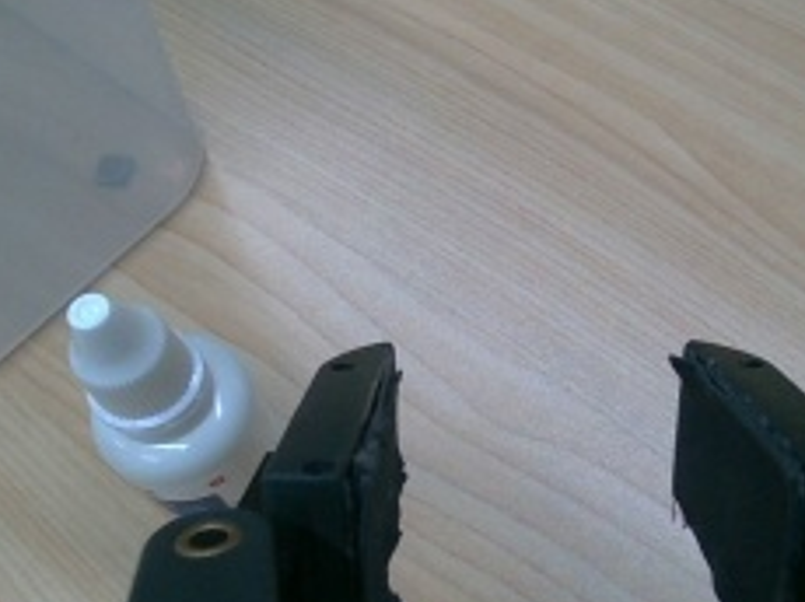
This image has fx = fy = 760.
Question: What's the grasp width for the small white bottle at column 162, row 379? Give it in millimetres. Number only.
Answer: 28

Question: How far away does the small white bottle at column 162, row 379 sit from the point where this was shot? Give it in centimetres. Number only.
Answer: 12.4

